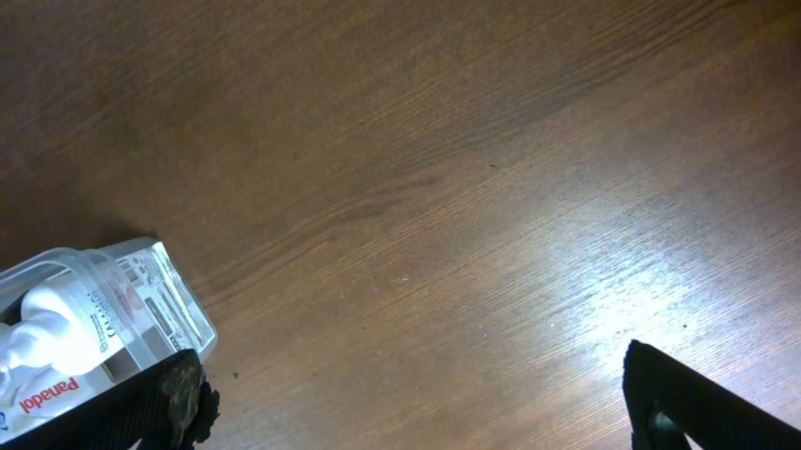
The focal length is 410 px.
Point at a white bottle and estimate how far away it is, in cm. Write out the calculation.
Position in the image: (65, 338)
Edges: (41, 286), (62, 373)
Size in the image = √((62 - 41)² + (373 - 286)²) = 89 px
True size ≈ 5.7 cm
Depth = focal length × true size / size in the image = 410 × 5.7 / 89 = 26.3 cm
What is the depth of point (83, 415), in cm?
6.4
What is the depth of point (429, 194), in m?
0.332
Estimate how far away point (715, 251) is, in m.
0.341
